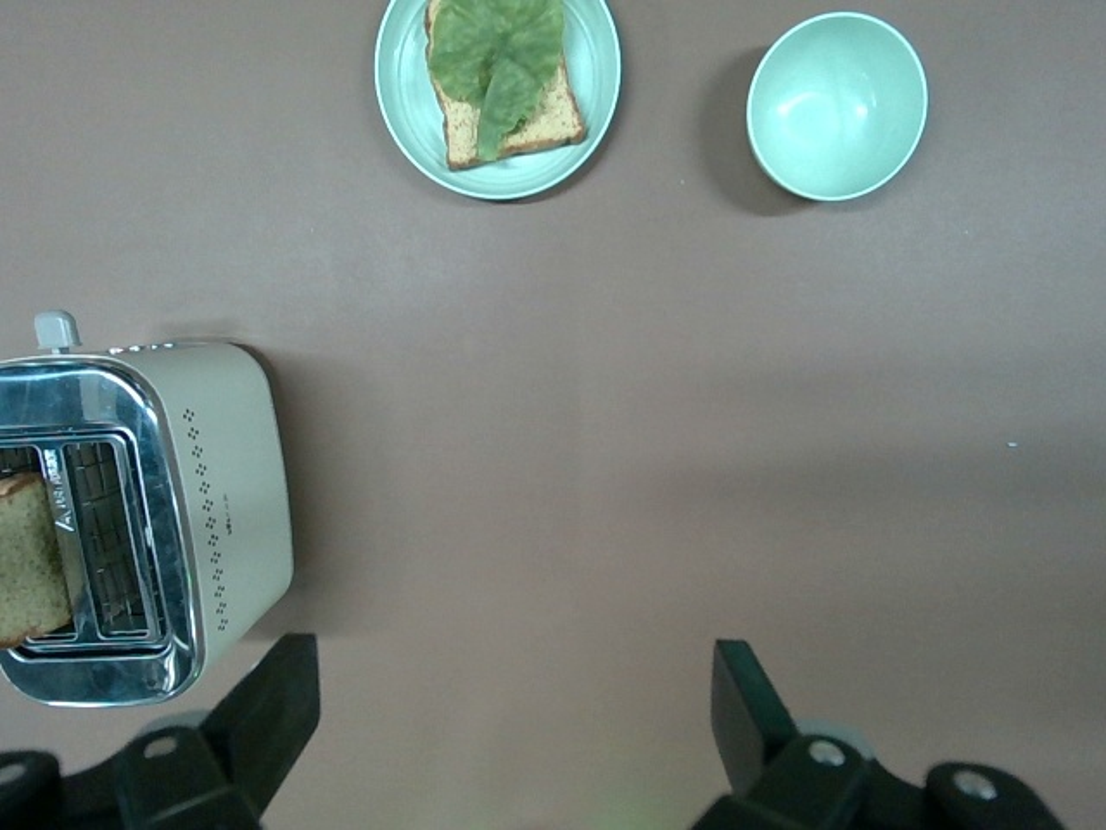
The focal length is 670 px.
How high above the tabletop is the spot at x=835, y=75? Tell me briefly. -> Its height is 2.1 centimetres.
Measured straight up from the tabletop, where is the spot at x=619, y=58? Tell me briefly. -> Its height is 2.1 centimetres.
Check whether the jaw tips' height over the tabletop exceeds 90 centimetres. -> no
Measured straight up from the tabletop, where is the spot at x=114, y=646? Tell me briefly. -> Its height is 16.6 centimetres.
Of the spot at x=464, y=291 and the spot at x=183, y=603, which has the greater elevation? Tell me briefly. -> The spot at x=183, y=603 is higher.
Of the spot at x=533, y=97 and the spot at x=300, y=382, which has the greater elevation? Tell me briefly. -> It's the spot at x=533, y=97.
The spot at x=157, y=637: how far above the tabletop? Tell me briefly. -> Its height is 16.5 centimetres.
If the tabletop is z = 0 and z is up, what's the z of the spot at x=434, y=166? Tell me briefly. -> It's 1.6 centimetres up.
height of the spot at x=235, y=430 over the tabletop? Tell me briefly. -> Its height is 8.9 centimetres.
